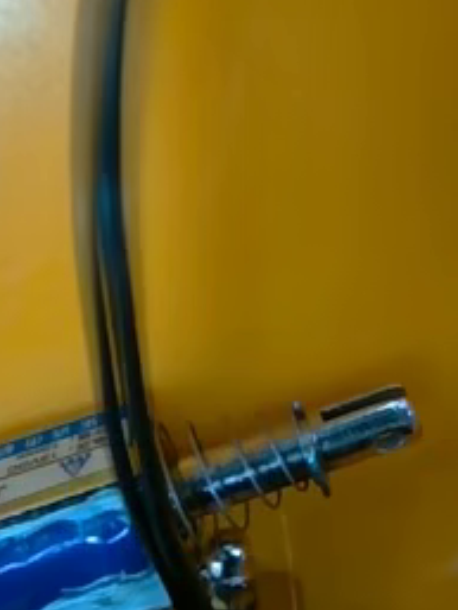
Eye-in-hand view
[INFO] d(the surface at column 371, row 449, the surface at column 174, row 532): 2.0 centimeters
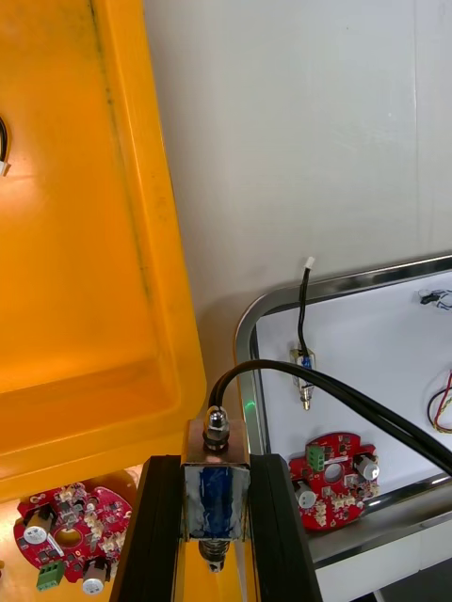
[INFO] d(the surface at column 250, row 295, the surface at column 101, row 176): 13.2 centimeters
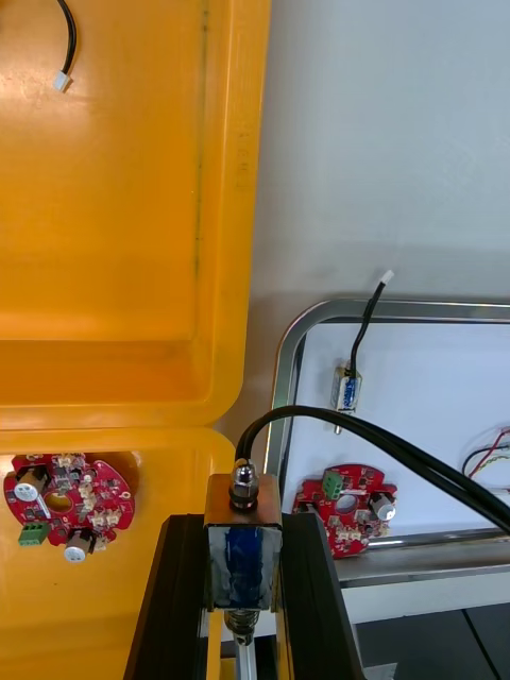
[INFO] d(the surface at column 493, row 66, the surface at column 48, row 264): 28.2 centimeters
